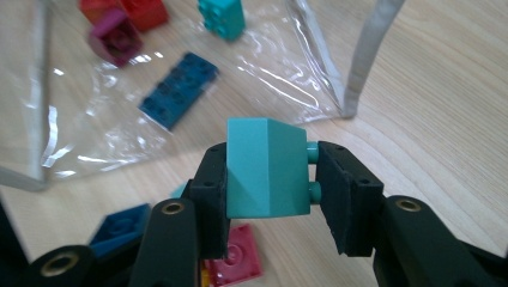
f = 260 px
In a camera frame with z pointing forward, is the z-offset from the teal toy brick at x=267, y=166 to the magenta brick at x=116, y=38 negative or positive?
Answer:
Positive.
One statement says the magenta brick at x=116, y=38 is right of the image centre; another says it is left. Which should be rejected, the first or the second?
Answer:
The first.
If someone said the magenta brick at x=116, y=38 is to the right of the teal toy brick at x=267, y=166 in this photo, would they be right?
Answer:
No.
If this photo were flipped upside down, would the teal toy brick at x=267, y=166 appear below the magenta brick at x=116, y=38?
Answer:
No.
